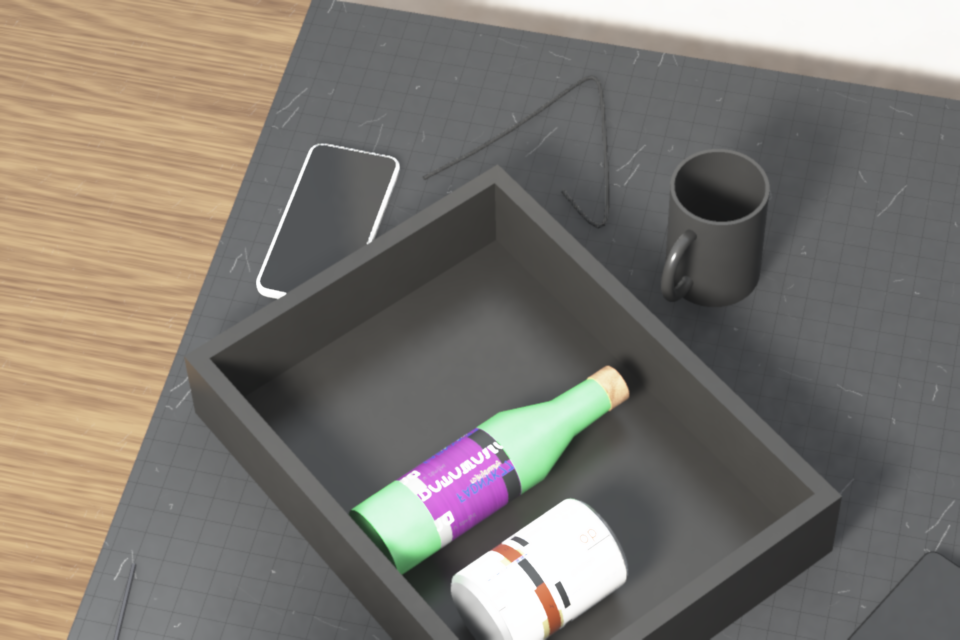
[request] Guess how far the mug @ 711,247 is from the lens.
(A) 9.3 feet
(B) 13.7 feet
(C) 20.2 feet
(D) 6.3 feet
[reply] D
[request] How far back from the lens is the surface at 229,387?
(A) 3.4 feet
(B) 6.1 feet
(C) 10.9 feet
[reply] B
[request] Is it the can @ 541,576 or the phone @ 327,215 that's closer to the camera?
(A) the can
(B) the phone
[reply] A
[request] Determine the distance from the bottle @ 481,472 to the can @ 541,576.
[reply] 0.4 feet
